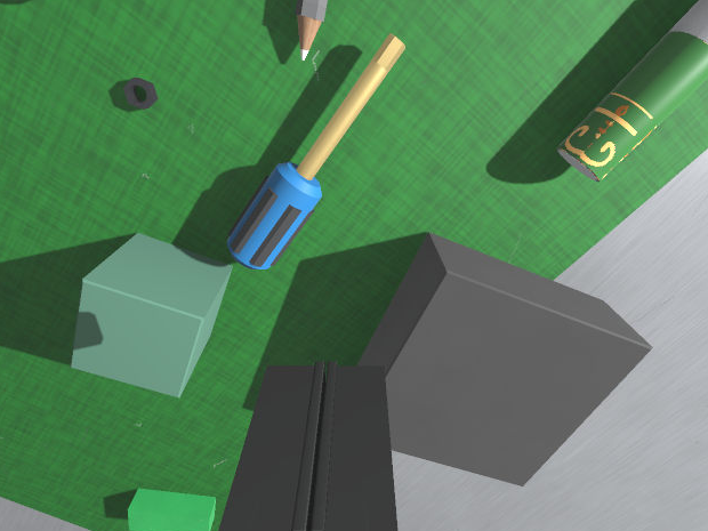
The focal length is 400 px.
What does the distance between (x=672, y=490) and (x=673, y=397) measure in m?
0.09

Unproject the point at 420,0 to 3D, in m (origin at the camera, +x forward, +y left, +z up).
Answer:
(0.143, -0.024, 0.094)

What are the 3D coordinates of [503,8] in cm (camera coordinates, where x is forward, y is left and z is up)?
(14.4, -5.4, 9.2)

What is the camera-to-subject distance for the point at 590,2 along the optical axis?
5.67 inches

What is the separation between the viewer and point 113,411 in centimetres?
23.3

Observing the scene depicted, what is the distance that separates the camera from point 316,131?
16.3cm

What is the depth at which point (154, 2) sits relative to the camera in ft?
0.47

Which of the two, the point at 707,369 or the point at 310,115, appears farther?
the point at 707,369

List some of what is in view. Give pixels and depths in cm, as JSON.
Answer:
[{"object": "nut", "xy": [134, 97], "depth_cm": 15.4}, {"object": "battery", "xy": [648, 93], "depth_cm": 14.0}, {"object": "box", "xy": [493, 361], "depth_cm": 17.0}, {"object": "screwdriver", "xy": [297, 184], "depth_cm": 15.1}, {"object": "block", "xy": [147, 314], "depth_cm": 15.0}]

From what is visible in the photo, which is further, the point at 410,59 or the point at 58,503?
the point at 58,503

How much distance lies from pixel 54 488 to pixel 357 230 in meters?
0.27

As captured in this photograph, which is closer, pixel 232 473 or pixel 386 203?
pixel 386 203

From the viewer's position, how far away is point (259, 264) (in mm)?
166

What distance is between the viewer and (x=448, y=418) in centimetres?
18.5

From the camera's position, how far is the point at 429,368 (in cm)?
17.1

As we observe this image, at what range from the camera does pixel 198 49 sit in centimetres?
14.9

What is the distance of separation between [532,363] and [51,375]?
0.25 meters

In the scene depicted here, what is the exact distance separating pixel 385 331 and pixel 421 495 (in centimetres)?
15.0
